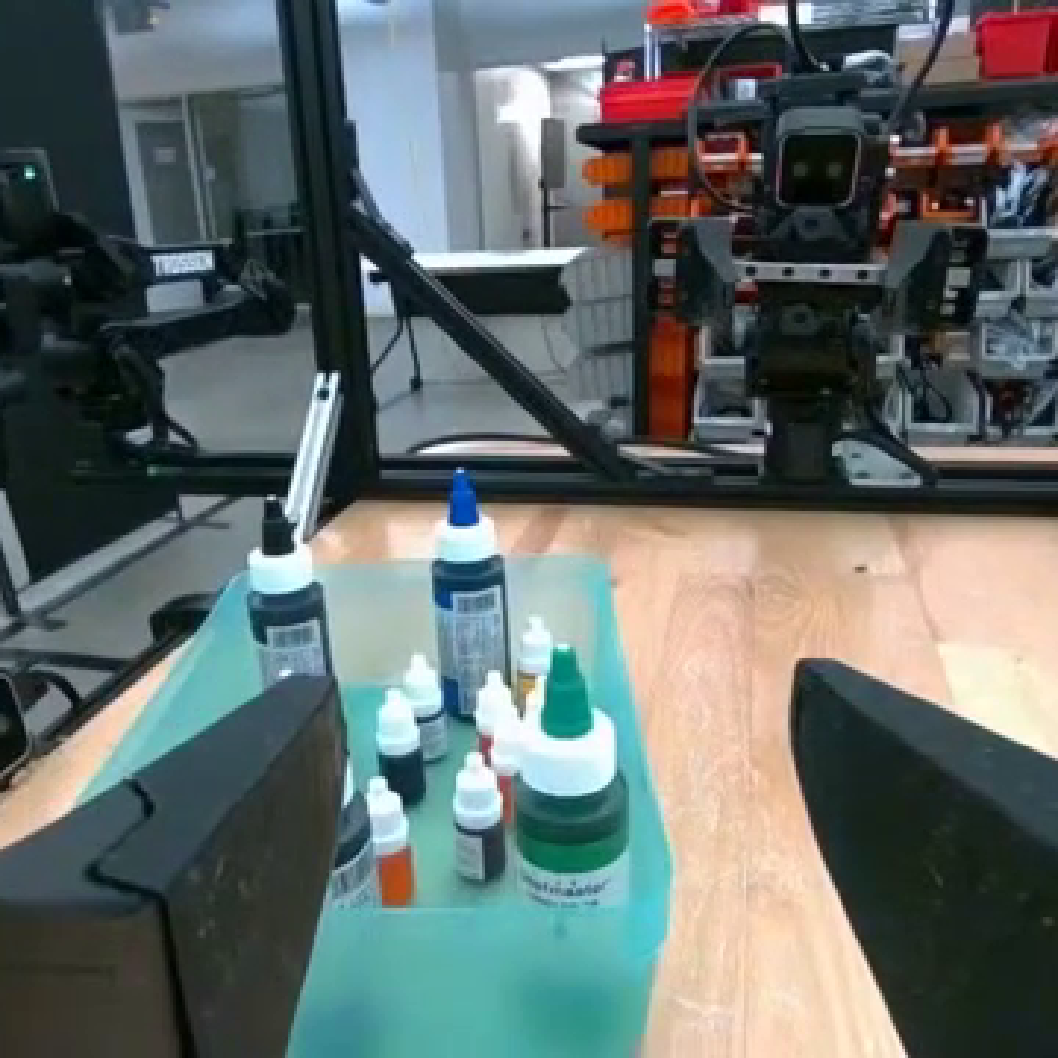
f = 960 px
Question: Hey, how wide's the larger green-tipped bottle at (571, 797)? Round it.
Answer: I'd estimate 0.03 meters.

